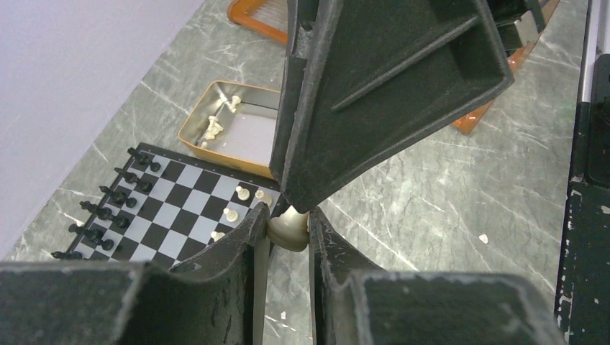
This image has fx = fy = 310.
The photo places the point at (483, 180) at a depth of thirty-eight centimetres.
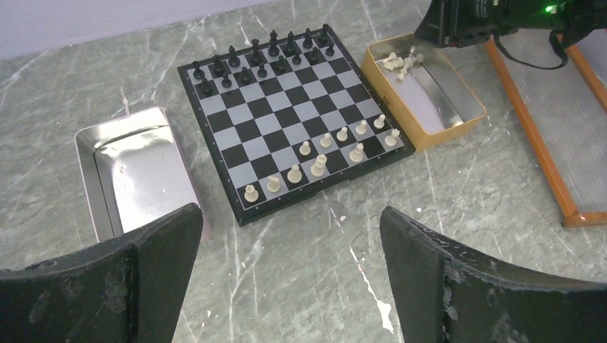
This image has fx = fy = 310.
The photo places the point at (454, 199) at a depth of forty-five centimetres.
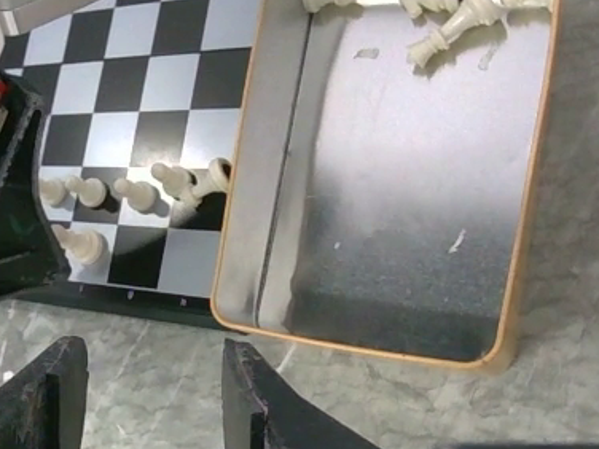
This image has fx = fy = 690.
The photo places the point at (21, 416) at a depth of ten centimetres.
